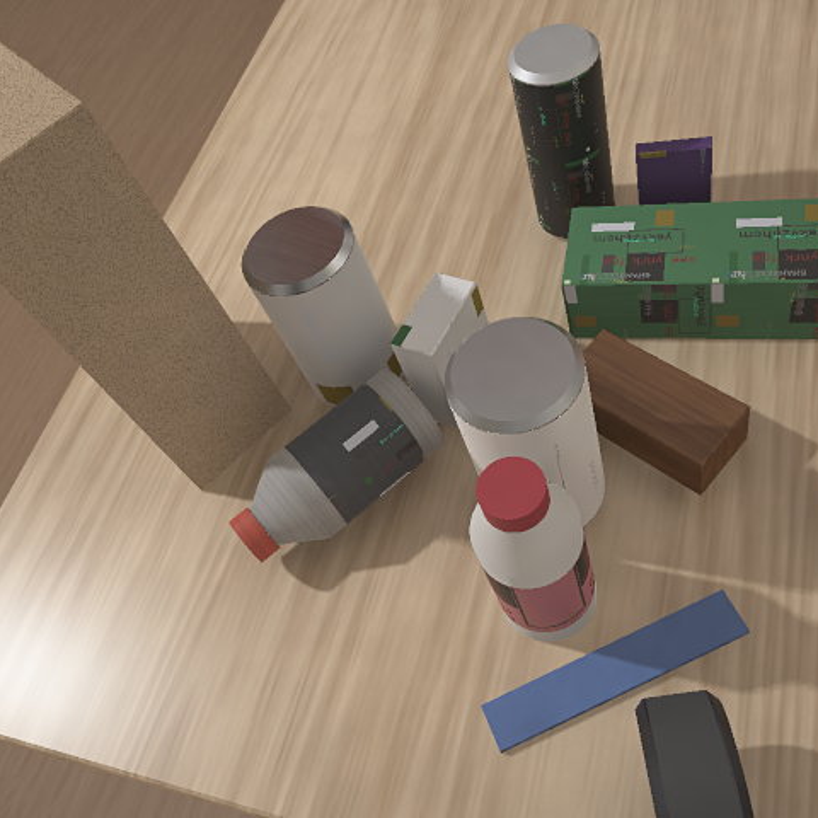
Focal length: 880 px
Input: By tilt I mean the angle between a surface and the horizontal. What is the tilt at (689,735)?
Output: 24 degrees
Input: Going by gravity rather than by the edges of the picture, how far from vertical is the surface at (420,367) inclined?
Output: 0 degrees
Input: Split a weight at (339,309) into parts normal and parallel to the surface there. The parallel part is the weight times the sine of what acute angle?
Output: 90 degrees
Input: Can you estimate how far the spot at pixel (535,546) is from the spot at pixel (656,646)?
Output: 10.7 cm
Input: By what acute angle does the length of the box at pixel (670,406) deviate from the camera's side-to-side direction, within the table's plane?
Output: 44 degrees
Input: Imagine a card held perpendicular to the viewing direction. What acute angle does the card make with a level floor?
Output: 37 degrees
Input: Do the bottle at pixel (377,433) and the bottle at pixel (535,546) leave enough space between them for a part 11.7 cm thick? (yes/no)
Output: no
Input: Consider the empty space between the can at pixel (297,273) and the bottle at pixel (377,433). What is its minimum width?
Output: 0.8 cm
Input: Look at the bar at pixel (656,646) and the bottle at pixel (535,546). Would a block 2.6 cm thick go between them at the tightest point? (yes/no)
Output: no
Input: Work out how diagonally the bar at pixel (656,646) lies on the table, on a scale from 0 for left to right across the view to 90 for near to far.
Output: 21 degrees
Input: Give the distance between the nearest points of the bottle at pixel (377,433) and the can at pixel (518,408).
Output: 2.8 cm
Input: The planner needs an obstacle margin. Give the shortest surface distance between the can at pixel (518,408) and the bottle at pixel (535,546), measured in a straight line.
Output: 0.4 cm
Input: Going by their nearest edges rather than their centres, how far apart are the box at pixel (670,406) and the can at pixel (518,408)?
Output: 1.3 cm
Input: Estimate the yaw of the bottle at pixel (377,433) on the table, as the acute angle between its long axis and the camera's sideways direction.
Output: 37 degrees
